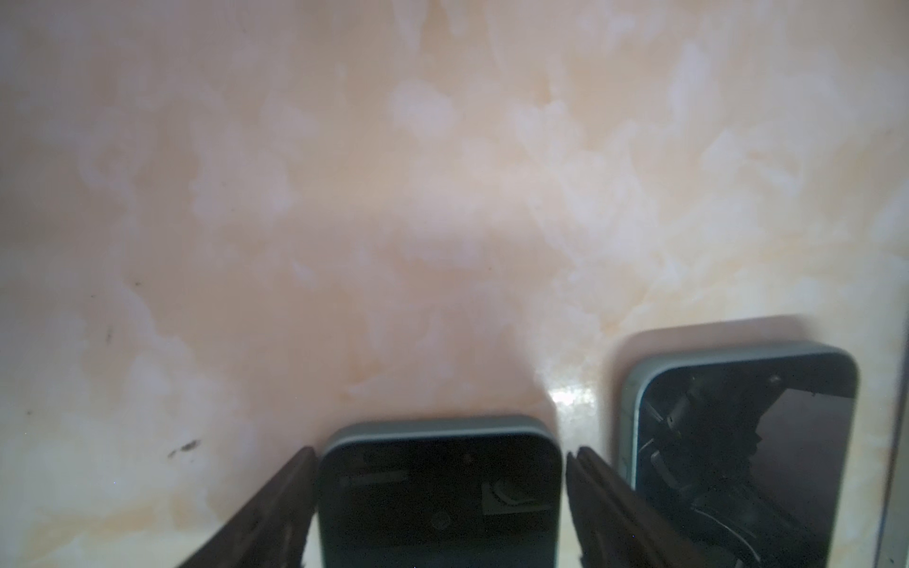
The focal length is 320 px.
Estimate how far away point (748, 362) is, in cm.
9.4
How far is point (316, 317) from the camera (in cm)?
9.2
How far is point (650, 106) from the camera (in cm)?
9.1
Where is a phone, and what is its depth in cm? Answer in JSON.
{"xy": [433, 492], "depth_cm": 9.1}
